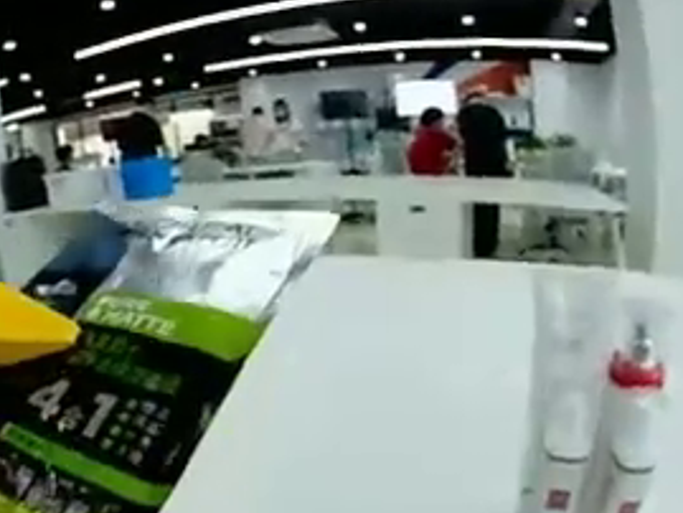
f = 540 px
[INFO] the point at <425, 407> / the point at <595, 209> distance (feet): 7.0
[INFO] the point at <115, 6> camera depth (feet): 15.0
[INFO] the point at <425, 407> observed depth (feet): 1.7
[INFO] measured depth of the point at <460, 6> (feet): 18.0
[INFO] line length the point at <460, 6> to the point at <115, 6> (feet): 11.9
